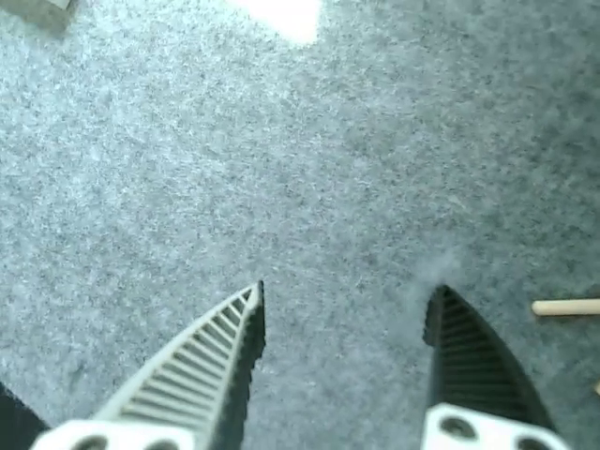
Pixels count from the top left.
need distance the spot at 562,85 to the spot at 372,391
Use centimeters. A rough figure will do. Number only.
15
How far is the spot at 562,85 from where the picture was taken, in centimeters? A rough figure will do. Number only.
17
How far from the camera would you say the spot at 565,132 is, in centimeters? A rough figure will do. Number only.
17
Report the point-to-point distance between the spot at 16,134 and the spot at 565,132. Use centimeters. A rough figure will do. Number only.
26
